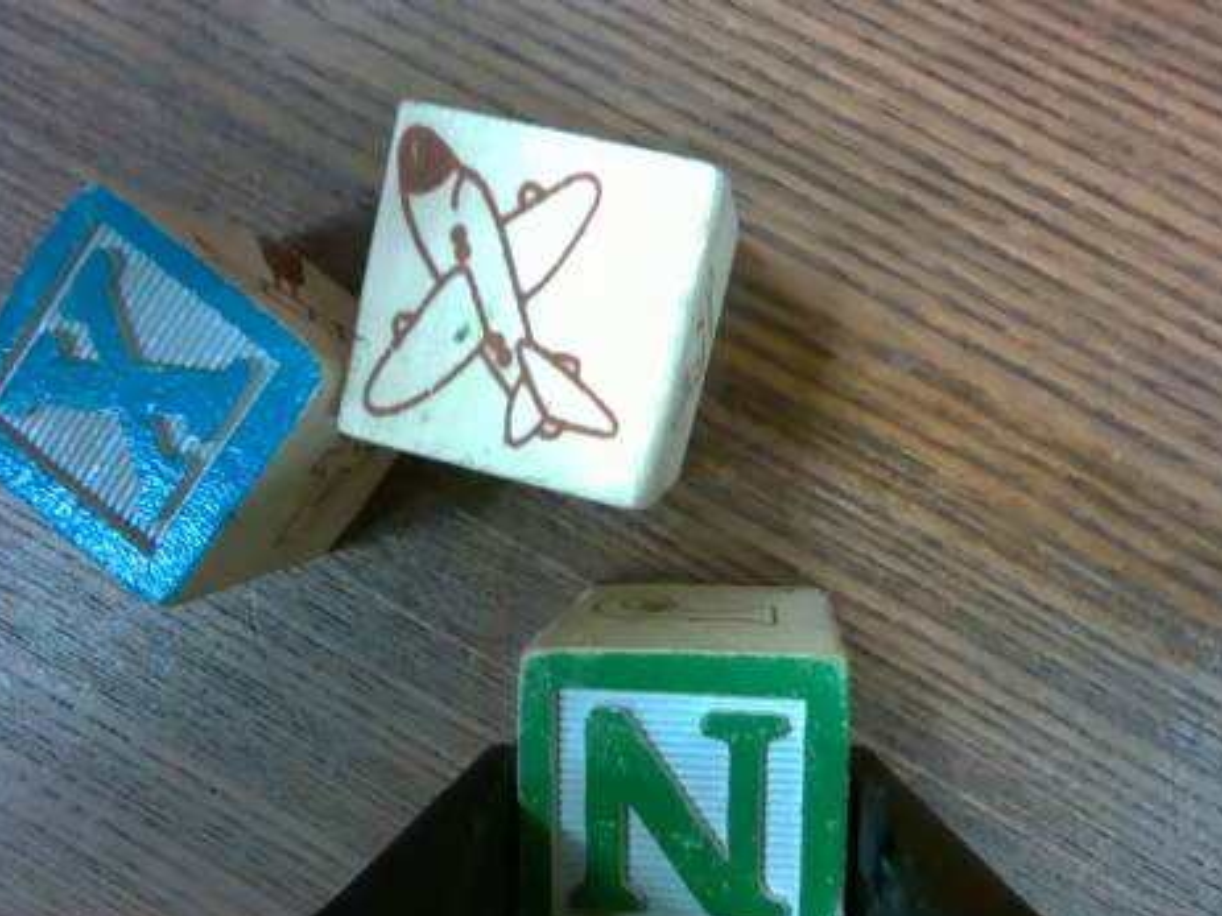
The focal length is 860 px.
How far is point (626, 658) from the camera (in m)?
0.074
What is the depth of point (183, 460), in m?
0.079
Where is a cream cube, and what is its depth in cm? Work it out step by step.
Location: (550, 233)
Opposite edges: (502, 477), (577, 134)
Apparent size = √((577 - 502)² + (477 - 134)²) = 351 px
Physical size ≈ 3.0 cm
Depth = focal length × physical size / apparent size = 860 × 3.0 / 351 = 7.4 cm
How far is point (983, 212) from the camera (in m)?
0.099
